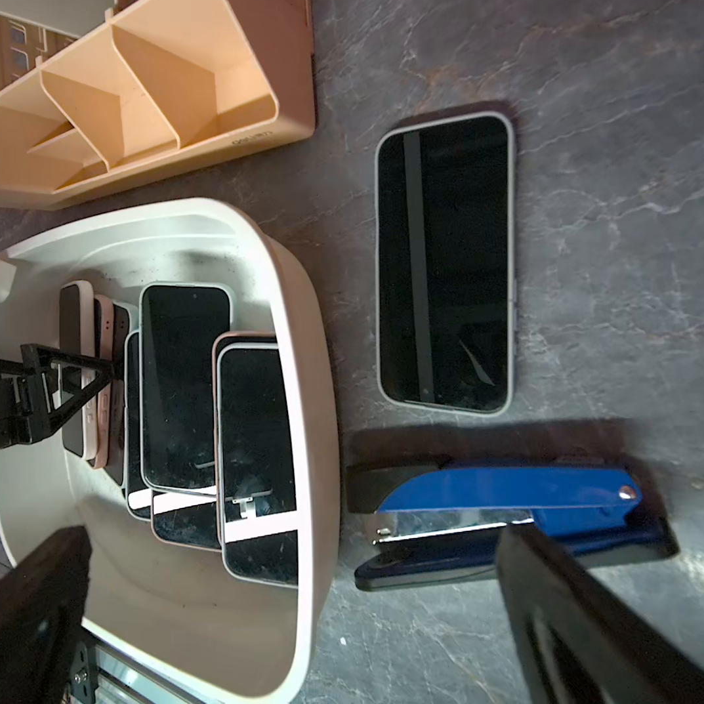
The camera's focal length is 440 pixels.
end effector to the beige slotted file rack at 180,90 axial = 10.5 in
EE vertical move in image to aim at the beige slotted file rack = Up
jaw tips to the phone at 184,311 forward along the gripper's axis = 8.9 in
lateral correction for the phone at 184,311 = Left
the beige slotted file rack side relative to gripper (left/right) = Left
